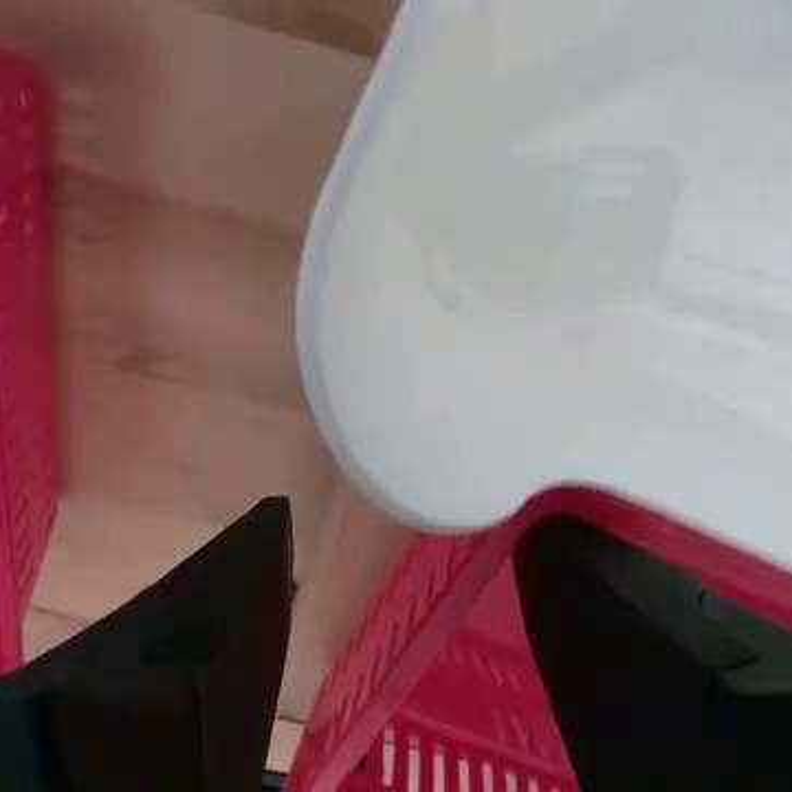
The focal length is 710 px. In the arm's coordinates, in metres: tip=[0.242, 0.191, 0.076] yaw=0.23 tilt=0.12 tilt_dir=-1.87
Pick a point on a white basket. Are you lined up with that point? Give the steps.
White basket: pixel (702, 287)
Going straight down, the gripper lands at: (407, 327)
Offset right in the image ≈ 0.072 m
Offset up in the image ≈ 0.014 m
Image right, in the arm's axes = (cos(yaw), sin(yaw)) = (cos(0.23), sin(0.23)) = (0.974, 0.228)
Image up, in the arm's axes = (-sin(yaw), cos(yaw)) = (-0.228, 0.974)
Move = offset right × image right + offset up × image up = 0.072 × (0.974, 0.228) + 0.014 × (-0.228, 0.974) = (0.067, 0.030) m
Target = tip + move = (0.242, 0.191) + (0.067, 0.030) = (0.309, 0.221) m
Distance to move = √(0.067² + 0.030²) = 0.073 m
Lined up (within 0.02 m)? 0.073 ≥ 0.02, so no
